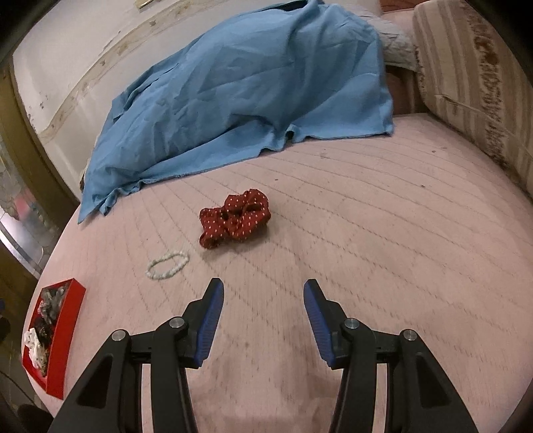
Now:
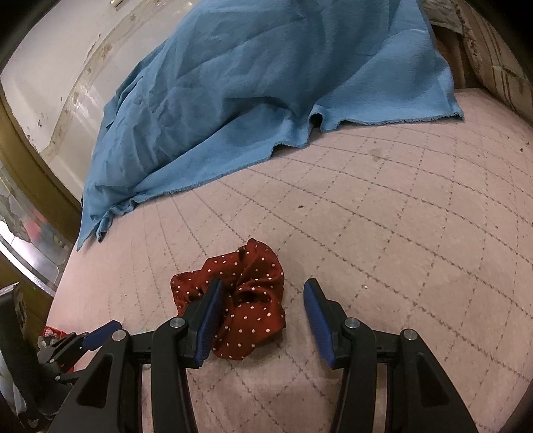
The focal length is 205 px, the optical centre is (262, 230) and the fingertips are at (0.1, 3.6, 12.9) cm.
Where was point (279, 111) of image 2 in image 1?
[266, 126]
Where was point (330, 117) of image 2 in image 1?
[300, 133]
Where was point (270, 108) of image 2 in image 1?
[260, 124]
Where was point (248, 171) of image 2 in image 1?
[242, 163]
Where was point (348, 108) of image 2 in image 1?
[313, 127]
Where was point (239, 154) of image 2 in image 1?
[235, 152]
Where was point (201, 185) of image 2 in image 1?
[206, 171]
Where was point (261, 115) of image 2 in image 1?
[254, 127]
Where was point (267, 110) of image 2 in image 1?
[258, 124]
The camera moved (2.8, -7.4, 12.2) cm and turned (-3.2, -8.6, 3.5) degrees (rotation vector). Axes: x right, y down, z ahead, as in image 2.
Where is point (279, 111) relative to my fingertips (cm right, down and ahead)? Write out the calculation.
Match in image 1: (266, 126)
Lens distortion: too large to triangulate
Depth ≈ 27.0 cm
Right of the camera ≈ 2.5 cm
Down from the camera ≈ -17.9 cm
From the fingertips = (right, down, depth) - fingertips = (2.5, -17.9, 27.0) - (0.1, 3.6, 12.9) = (2.4, -21.5, 14.1) cm
Is that point where the fingertips would close? no
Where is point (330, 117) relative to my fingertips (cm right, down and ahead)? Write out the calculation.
Match in image 1: (300, 133)
Lens distortion: too large to triangulate
Depth ≈ 22.8 cm
Right of the camera ≈ 8.8 cm
Down from the camera ≈ -14.8 cm
From the fingertips = (right, down, depth) - fingertips = (8.8, -14.8, 22.8) - (0.1, 3.6, 12.9) = (8.7, -18.4, 9.9) cm
Is that point where the fingertips would close? no
